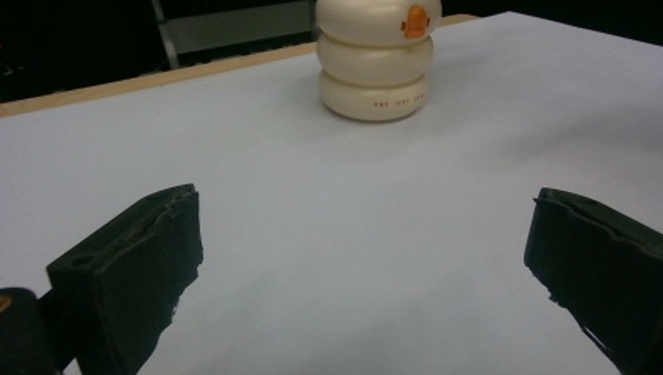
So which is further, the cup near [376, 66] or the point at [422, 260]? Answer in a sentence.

The cup near [376, 66] is more distant.

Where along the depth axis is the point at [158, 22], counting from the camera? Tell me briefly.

55.9in or so.

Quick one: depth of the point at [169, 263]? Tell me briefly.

Roughly 3.0in.

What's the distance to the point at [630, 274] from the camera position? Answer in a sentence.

It's about 2.4in away.

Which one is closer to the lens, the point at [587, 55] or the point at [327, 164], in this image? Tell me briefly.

The point at [327, 164], it seems.

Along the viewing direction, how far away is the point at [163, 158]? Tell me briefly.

Estimated at 10.4in.

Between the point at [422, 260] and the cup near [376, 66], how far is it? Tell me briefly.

Around 6.2in, point to point.

